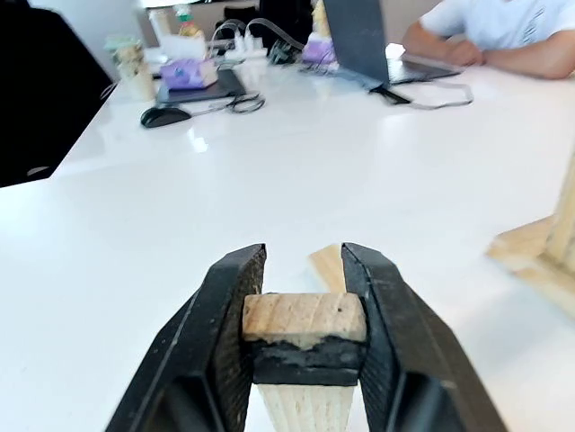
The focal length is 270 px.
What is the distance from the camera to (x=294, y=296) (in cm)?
7.3

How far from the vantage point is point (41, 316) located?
238 mm

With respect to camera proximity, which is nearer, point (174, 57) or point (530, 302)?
point (530, 302)

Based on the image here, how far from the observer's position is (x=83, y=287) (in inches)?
10.24

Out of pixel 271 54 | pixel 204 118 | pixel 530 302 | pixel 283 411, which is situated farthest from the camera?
pixel 271 54

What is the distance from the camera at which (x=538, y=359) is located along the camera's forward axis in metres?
0.183

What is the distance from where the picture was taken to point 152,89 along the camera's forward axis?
72.4cm

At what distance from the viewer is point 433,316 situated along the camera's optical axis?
0.060 m

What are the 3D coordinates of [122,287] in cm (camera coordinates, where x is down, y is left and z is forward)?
(5.0, 16.4, 25.7)

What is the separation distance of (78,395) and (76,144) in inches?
20.66

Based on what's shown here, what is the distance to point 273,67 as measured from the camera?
0.983 meters

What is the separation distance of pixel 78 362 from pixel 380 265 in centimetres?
24.4

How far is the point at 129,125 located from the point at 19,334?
50.8 centimetres

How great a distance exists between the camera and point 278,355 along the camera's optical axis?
0.068 meters

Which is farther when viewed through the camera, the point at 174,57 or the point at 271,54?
the point at 271,54

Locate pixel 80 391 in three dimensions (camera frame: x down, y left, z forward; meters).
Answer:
(0.109, 0.151, 0.188)

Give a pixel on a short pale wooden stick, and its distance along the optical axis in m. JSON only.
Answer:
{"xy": [304, 319], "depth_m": 0.067}

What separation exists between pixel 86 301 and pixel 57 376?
6.7 cm
